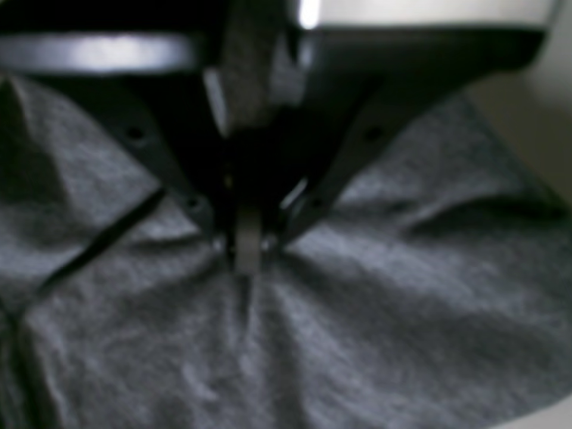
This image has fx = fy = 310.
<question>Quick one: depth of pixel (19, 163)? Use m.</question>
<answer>around 0.127m</answer>
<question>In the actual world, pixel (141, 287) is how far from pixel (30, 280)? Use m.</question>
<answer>around 0.053m</answer>
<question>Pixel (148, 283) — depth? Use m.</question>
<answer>around 0.137m</answer>
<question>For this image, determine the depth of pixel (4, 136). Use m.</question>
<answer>around 0.125m</answer>
